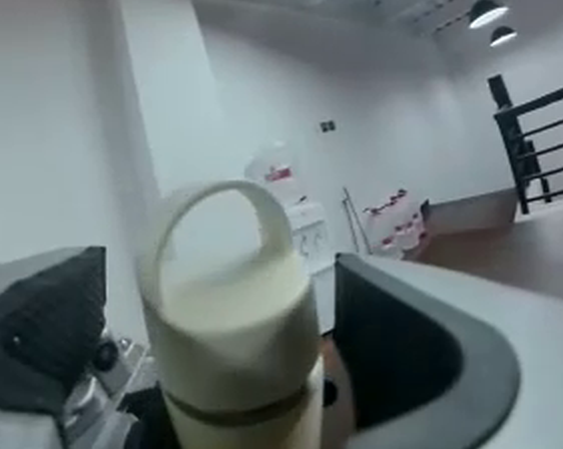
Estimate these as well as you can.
Question: What is the distance between the spot at (263, 145) and the spot at (365, 77), measured point to point, in m?
Answer: 1.71

Question: For this image, is the camera closer to the spot at (365, 77) or not, when compared with the spot at (453, 157)? Answer yes or no.
Answer: Yes

Question: Measure the spot at (465, 125) to the spot at (413, 17), straight line. I need it in m.
Answer: 2.03

Question: Tell me the distance from the viewpoint to the spot at (263, 145). I need it in m.
Answer: 2.08

Question: Which is farther from the spot the photo was taken from, the spot at (465, 125) or the spot at (117, 331)?
Answer: spot at (465, 125)

